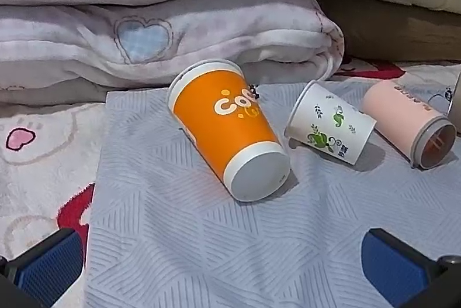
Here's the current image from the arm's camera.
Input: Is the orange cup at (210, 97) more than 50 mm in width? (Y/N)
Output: Y
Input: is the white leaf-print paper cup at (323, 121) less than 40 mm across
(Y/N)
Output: N
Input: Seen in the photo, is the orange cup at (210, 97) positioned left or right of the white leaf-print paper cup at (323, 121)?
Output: left
